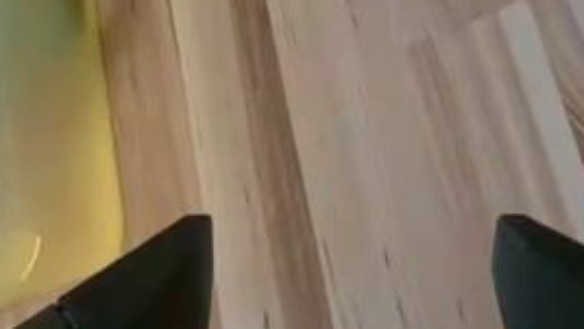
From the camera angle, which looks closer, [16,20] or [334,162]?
[334,162]

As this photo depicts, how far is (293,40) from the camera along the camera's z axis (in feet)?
0.802

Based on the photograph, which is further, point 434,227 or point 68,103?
point 68,103

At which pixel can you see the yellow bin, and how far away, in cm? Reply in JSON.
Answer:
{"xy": [49, 59], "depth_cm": 26.7}

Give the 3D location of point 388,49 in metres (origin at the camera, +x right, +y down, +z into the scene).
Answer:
(0.031, -0.037, 0.223)

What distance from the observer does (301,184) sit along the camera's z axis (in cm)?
23.4

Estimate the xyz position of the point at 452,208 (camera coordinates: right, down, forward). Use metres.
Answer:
(0.046, 0.012, 0.204)

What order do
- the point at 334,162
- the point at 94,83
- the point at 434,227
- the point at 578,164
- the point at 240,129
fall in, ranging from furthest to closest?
1. the point at 94,83
2. the point at 240,129
3. the point at 334,162
4. the point at 434,227
5. the point at 578,164

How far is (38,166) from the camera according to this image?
0.798 feet

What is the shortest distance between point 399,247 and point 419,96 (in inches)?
1.81

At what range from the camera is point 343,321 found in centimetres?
21.8

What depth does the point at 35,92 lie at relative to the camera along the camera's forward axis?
0.254 m

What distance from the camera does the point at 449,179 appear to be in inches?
8.10

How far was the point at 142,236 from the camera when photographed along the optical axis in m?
0.271

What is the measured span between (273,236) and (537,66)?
0.328 feet

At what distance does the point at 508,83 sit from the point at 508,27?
0.056 ft

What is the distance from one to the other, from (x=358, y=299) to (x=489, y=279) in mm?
41

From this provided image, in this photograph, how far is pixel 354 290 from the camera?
0.218 m
